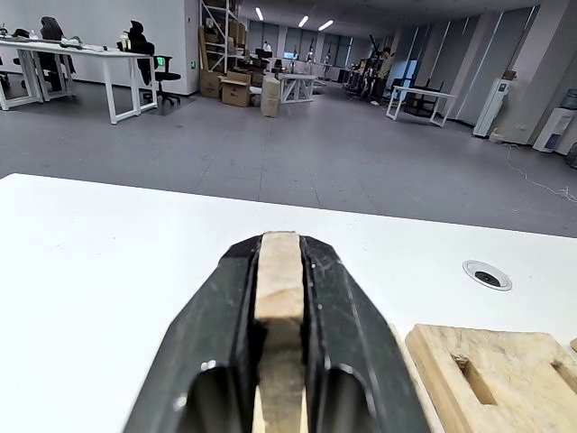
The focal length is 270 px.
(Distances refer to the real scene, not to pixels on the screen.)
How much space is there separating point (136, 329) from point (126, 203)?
0.758 feet

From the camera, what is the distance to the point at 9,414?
0.552ft

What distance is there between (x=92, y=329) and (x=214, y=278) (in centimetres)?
23.1

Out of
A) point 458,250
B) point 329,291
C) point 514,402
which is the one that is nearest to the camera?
point 329,291

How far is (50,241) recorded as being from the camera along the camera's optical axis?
311 mm

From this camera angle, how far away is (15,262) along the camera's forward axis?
277 mm

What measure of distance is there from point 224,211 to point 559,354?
408mm

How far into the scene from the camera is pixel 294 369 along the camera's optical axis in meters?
0.07

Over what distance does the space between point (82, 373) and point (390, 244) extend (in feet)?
1.24

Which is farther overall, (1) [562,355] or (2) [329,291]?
(1) [562,355]

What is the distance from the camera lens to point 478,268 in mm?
383

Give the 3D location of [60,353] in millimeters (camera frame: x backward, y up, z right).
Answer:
(-209, -94, -176)

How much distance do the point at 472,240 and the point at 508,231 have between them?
0.348 ft

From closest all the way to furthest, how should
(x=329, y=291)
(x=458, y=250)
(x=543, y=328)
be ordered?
1. (x=329, y=291)
2. (x=543, y=328)
3. (x=458, y=250)

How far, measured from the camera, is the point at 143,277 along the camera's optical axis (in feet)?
0.94

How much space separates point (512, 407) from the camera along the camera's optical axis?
19.3 centimetres

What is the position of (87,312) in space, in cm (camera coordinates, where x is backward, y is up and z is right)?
(-24.2, -7.2, -17.9)

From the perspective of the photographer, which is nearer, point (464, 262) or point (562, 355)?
point (562, 355)

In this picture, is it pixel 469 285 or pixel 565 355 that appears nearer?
pixel 565 355

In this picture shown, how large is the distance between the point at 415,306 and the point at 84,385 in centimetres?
30.7

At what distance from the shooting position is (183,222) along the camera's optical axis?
1.239 ft

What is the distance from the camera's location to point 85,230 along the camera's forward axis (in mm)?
335

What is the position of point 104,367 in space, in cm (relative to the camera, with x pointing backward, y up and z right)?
(-20.5, -10.2, -13.9)
